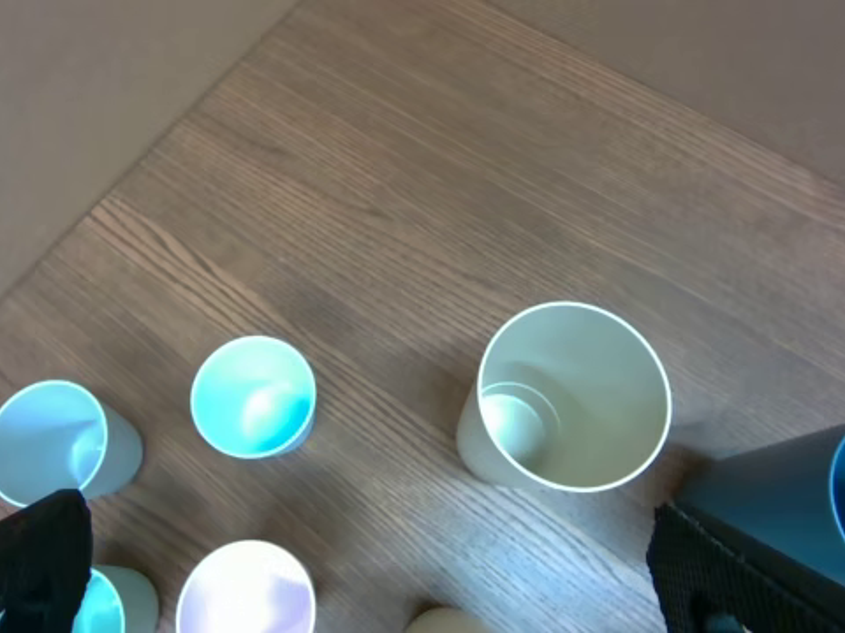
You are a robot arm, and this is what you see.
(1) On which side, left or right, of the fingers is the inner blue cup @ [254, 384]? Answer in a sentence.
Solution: Relative to the end effector, the inner blue cup @ [254, 384] falls on the left.
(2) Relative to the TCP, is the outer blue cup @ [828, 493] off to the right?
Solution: Yes
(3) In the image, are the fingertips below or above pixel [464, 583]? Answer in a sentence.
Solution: The fingertips appear above pixel [464, 583] in the image.
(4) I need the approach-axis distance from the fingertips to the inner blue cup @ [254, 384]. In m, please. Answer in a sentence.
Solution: The gripper's remaining advance to be level with the inner blue cup @ [254, 384] is 0.282 metres.
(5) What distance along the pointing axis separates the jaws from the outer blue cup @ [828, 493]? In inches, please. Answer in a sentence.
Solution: The fingertips would draw even with the outer blue cup @ [828, 493] after a forward move of 5.0 inches.
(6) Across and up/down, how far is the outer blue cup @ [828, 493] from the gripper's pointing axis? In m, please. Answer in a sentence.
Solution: To center the outer blue cup @ [828, 493] on the tool axis, the gripper moves 0.207 metres to the right and 0.113 metres down.
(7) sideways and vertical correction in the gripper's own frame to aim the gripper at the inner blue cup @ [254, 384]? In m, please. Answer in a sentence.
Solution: The alignment correction needed for the inner blue cup @ [254, 384] in the gripper's frame is 0.088 metres to the left and 0.154 metres down.
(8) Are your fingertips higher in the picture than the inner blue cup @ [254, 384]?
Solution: No.
